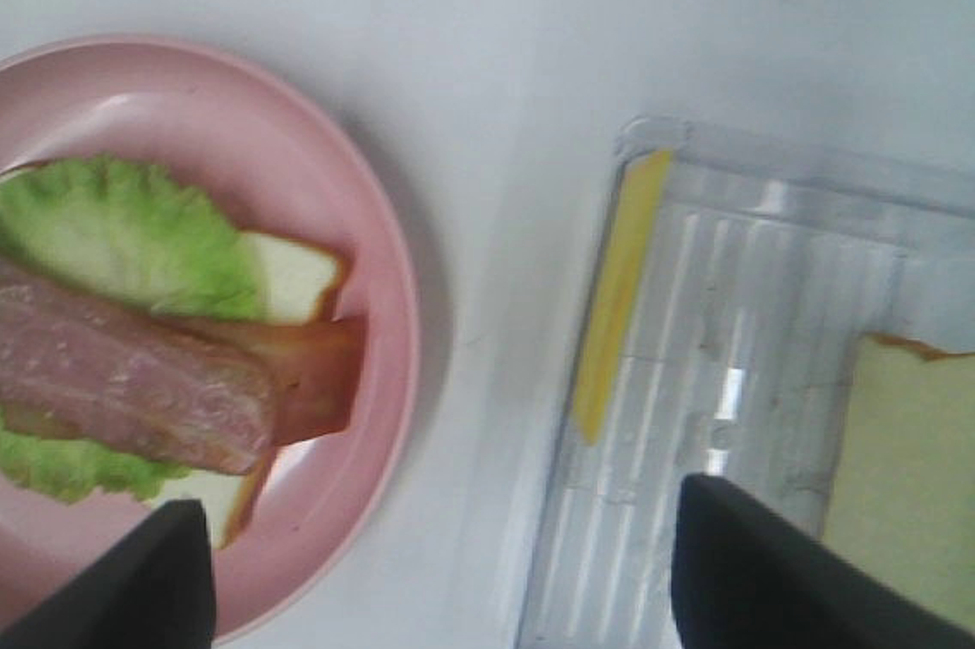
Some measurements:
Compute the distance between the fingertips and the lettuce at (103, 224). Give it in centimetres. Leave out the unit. 21.5
